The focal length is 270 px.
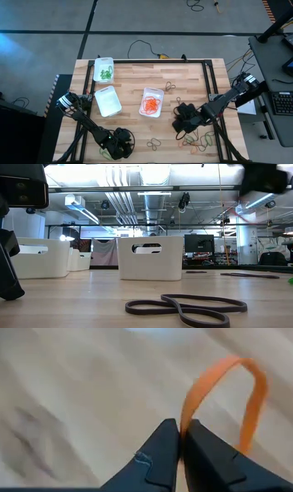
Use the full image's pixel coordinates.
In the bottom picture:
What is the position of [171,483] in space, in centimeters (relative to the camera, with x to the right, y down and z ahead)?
(0.6, 1.6, 6.2)

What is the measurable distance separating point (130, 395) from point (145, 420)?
0.029 meters

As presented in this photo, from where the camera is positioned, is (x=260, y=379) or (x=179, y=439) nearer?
(x=179, y=439)

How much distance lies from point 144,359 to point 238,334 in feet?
0.305

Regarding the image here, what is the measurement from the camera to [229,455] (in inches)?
2.91

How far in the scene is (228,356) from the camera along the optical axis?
242mm

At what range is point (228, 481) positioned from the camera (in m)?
0.062

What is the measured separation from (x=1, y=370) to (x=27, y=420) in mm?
72

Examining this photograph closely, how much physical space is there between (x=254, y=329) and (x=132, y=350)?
0.117 metres

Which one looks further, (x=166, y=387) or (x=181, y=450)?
(x=166, y=387)

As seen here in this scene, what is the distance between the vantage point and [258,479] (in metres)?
0.062

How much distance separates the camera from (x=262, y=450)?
0.229 metres

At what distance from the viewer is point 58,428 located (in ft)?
0.949

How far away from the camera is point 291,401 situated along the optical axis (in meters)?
0.224

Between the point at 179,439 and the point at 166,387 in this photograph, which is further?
the point at 166,387

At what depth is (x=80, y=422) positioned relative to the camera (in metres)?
0.282

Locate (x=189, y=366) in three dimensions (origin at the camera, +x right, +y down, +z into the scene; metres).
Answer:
(0.040, -0.041, 0.253)

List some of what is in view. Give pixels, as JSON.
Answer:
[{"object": "orange rubber band", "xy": [227, 392]}]
